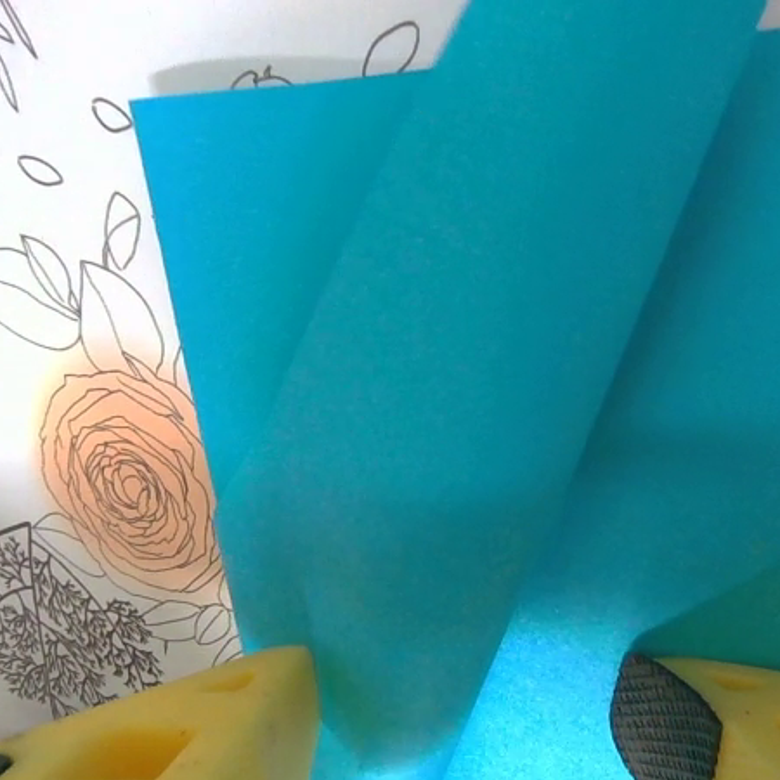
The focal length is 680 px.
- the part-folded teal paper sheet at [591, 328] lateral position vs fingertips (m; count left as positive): -0.010
